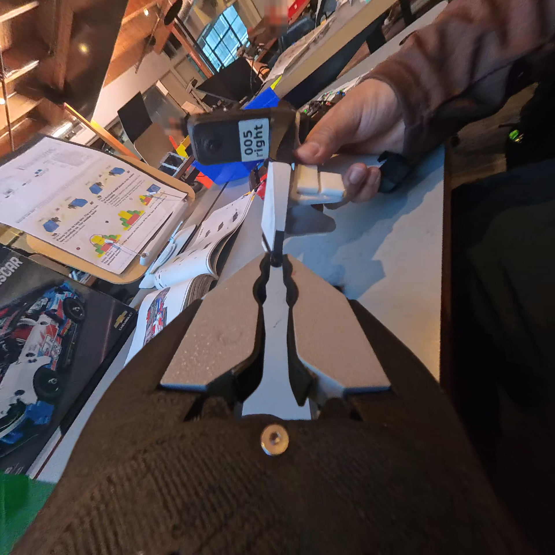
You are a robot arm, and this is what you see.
Pixel (521, 344) sits 18.9 cm from the camera.
The actual distance between pixel (149, 246) and pixel (28, 175) is close to 35.3 cm.
As the crow flies, pixel (521, 344) to pixel (74, 364) is 72.1 cm.
The distance from the camera to pixel (149, 246) is 54.0 cm.
Going straight from pixel (387, 218) to pixel (532, 505) covers 22.4 cm.
Pixel (74, 364) has a depth from the camera of 50.2 cm.
Judging by eye, pixel (28, 175) is 56.4 cm from the camera.
